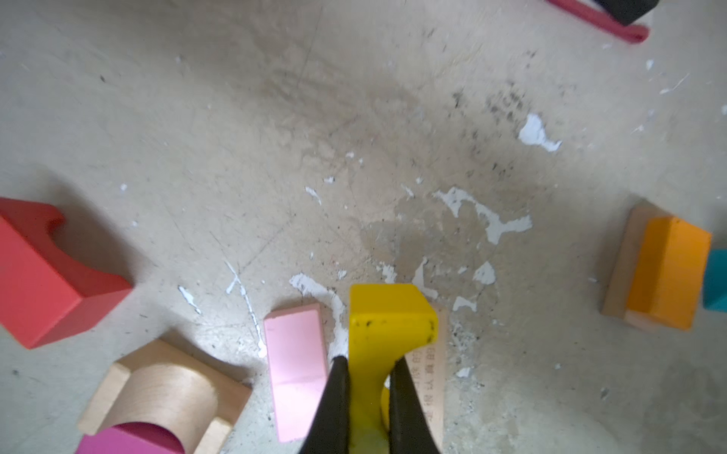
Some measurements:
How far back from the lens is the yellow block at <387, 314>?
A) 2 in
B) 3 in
B
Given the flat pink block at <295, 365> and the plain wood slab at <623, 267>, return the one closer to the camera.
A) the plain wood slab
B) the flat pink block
B
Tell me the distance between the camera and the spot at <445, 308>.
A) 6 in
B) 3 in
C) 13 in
A
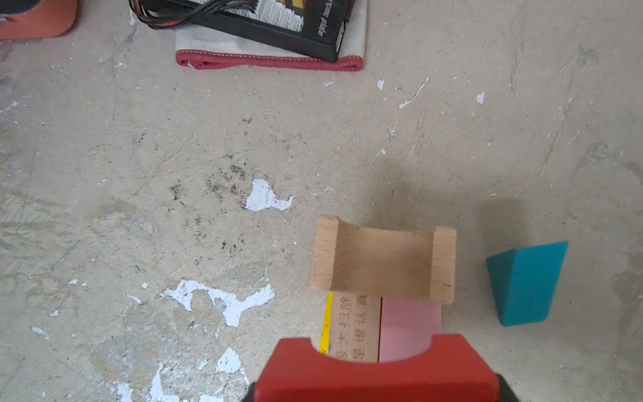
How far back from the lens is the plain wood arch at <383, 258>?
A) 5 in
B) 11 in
A
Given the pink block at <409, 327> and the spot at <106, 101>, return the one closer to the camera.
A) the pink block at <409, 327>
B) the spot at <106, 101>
A
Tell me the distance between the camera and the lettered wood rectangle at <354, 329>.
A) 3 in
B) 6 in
B
